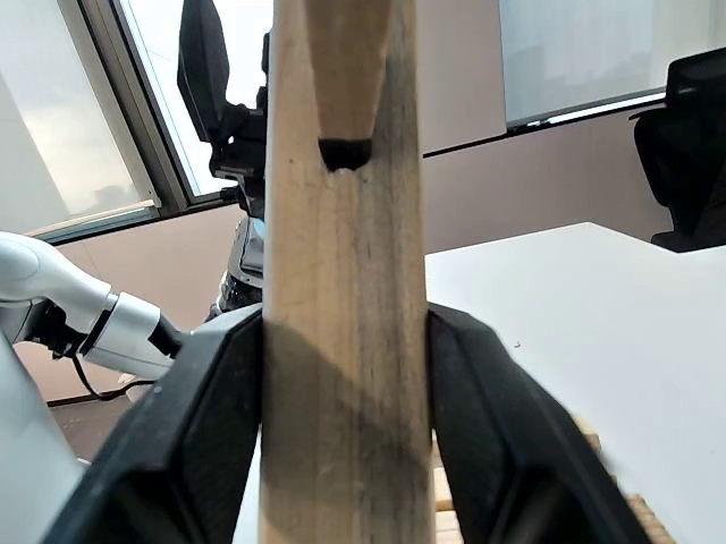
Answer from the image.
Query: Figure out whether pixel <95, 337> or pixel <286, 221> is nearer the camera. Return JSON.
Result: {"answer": "pixel <286, 221>"}
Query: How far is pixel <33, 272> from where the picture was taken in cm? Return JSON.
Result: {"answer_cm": 28.5}
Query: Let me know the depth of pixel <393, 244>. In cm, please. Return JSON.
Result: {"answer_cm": 8.8}
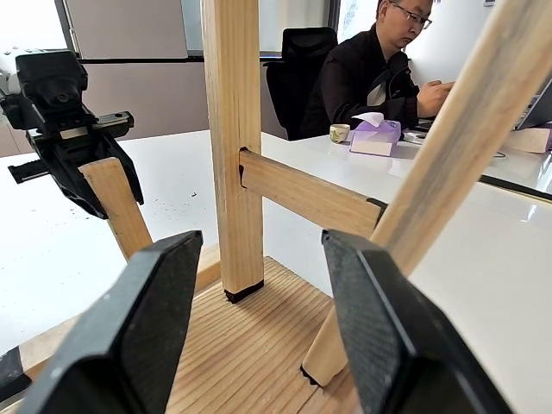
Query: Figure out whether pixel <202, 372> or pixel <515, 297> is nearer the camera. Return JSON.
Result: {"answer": "pixel <202, 372>"}
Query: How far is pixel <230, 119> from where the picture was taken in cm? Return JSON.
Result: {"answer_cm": 18.4}
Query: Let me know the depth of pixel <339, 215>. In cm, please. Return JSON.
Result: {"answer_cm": 14.3}
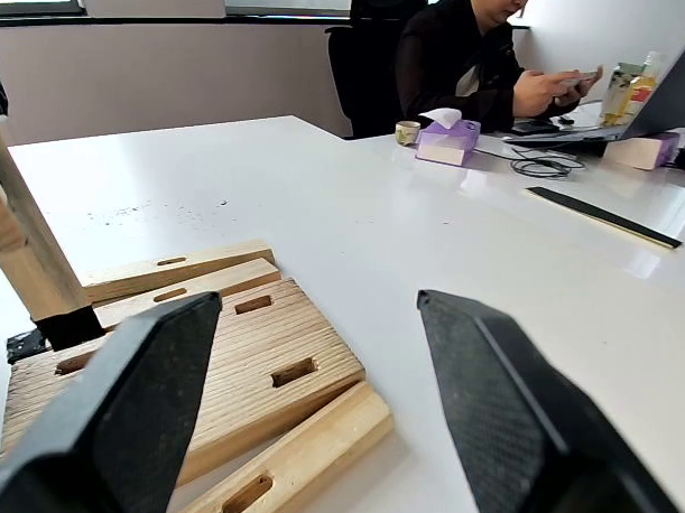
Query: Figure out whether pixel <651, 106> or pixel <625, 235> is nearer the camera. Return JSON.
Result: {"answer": "pixel <625, 235>"}
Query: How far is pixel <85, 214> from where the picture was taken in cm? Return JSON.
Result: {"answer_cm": 48.0}
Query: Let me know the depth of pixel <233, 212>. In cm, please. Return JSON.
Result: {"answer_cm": 50.5}
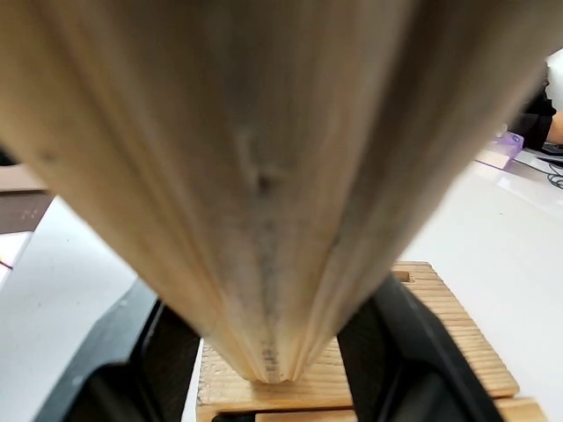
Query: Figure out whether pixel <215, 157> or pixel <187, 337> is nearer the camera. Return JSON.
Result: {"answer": "pixel <215, 157>"}
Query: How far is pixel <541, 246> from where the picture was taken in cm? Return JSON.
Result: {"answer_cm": 39.1}
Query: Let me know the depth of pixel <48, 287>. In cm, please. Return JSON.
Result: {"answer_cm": 24.8}
